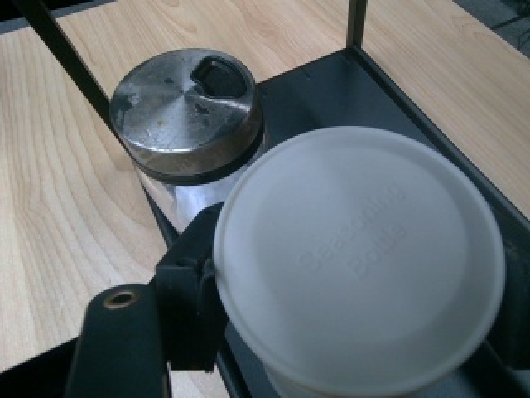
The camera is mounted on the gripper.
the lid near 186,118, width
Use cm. 4.9
